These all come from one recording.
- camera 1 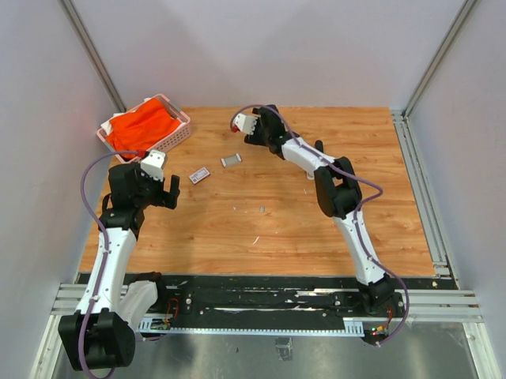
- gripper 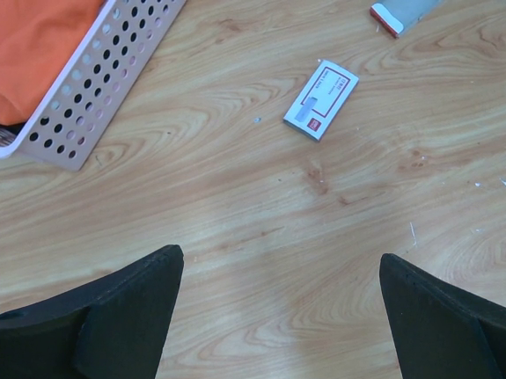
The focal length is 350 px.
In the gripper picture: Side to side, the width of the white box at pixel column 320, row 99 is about 3.8 cm.
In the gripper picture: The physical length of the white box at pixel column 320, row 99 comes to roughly 6.8 cm.
